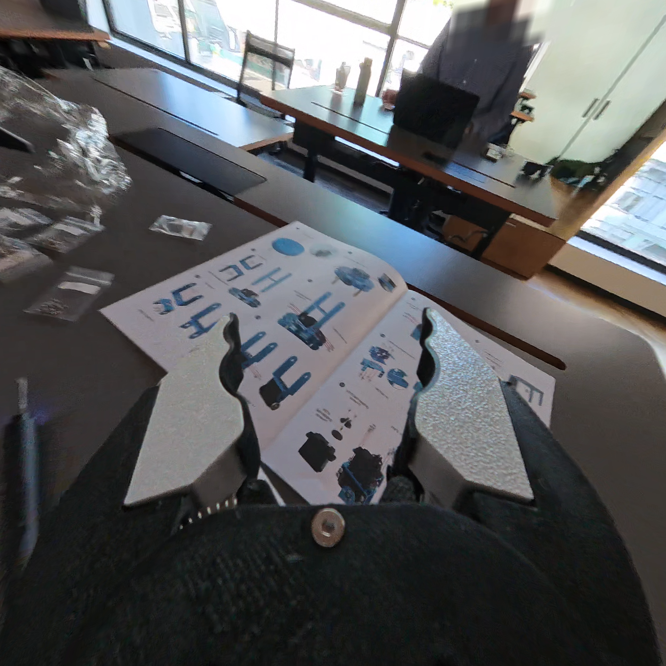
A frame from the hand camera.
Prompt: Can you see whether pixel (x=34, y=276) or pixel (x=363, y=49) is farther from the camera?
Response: pixel (x=363, y=49)

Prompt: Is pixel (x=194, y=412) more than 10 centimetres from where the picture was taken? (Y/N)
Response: N

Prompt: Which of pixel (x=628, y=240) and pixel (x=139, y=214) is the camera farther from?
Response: pixel (x=628, y=240)

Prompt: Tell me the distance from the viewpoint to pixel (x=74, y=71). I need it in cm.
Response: 168 centimetres

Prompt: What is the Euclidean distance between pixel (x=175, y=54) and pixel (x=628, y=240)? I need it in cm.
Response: 546 centimetres

